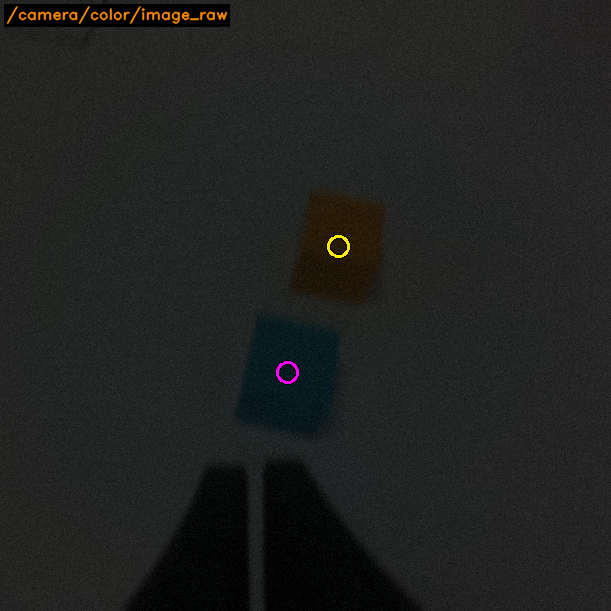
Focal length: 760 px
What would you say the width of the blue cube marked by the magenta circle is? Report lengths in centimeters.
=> roughly 4 cm
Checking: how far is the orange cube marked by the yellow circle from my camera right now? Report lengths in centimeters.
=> roughly 38 cm
